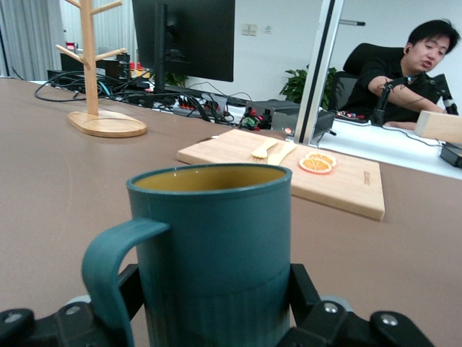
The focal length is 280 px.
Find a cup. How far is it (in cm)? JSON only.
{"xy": [209, 227], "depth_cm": 10.3}
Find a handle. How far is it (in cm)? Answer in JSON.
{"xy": [106, 252], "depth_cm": 8.9}
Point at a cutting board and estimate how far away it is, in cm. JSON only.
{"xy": [350, 188], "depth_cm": 42.7}
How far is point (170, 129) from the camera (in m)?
0.669
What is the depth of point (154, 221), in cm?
10.5
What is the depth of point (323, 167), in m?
0.483
